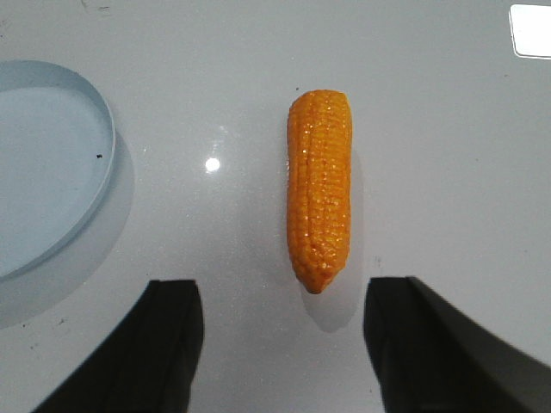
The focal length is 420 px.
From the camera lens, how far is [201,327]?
0.110m

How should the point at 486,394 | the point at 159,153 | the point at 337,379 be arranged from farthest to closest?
the point at 159,153
the point at 337,379
the point at 486,394

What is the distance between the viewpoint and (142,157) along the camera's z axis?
1.032 ft

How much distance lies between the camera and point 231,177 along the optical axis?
0.997ft

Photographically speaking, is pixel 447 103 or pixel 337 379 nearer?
pixel 337 379

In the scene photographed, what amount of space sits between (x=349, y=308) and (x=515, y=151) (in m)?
0.167

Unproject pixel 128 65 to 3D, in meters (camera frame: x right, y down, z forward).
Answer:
(-0.120, -0.109, 0.356)

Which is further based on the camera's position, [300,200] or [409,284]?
[300,200]

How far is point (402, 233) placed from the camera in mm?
280

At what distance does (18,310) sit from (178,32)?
250 mm

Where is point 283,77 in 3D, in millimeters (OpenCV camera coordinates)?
(9, -97, 345)

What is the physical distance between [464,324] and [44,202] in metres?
0.292

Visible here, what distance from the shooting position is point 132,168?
0.310 m

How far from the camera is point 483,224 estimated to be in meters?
0.281

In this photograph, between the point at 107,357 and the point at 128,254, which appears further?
the point at 128,254

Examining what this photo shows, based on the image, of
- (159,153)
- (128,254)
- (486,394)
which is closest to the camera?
(486,394)

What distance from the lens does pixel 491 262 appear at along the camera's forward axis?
0.885 ft

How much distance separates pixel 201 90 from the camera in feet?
1.119

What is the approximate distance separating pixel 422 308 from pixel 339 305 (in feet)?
0.559

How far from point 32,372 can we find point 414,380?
248 millimetres

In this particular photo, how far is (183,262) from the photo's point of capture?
0.276m

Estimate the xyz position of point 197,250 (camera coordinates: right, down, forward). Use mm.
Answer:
(-50, 36, 280)

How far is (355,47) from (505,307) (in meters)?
0.226
